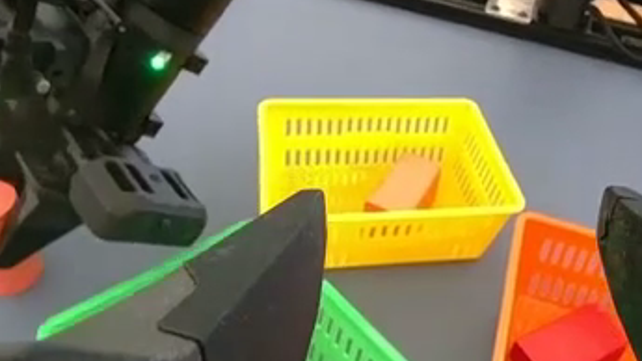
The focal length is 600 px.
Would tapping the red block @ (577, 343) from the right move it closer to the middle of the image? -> Yes
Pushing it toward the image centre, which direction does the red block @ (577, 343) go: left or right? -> Left
